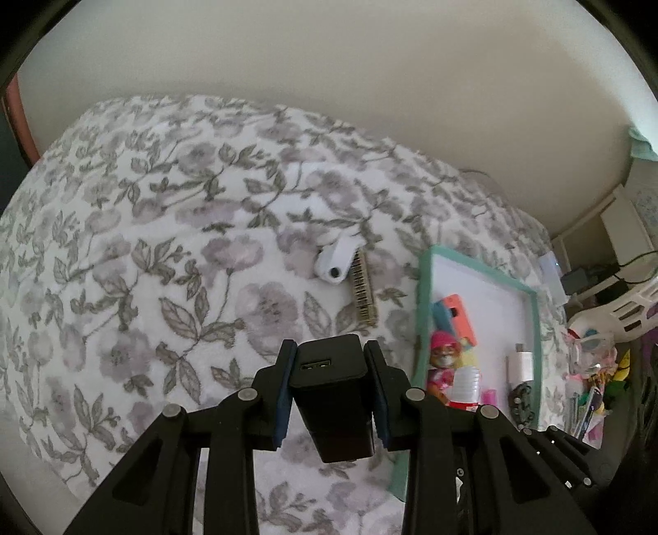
Estimate how far from the lens the spot at pixel (336, 246) is. Tell me briefly.
Answer:
Approximately 9 inches.
Estimate how far from the lens the spot at pixel (356, 476) is. Tell me briefly.
Answer:
Approximately 8 inches.
Estimate how far from the lens the spot at pixel (252, 234) is. Tell me briefly.
Answer:
Approximately 11 inches.
